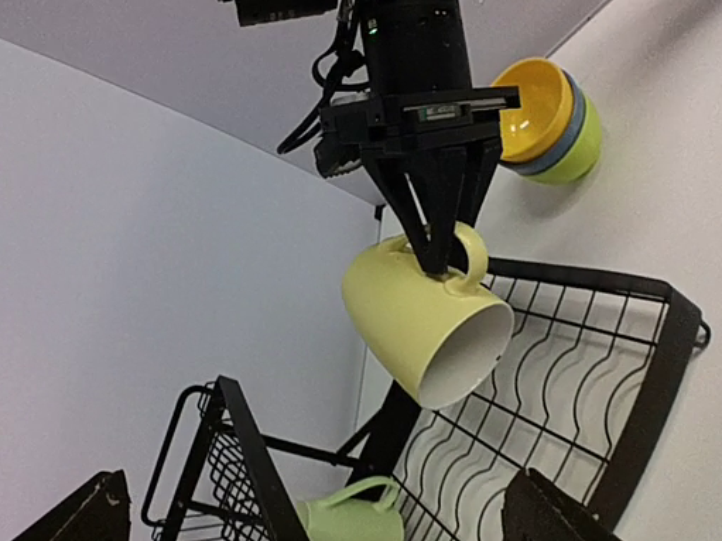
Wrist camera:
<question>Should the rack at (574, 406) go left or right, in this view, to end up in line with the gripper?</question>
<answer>left</answer>
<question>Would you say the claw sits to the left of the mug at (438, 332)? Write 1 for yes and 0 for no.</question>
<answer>1</answer>
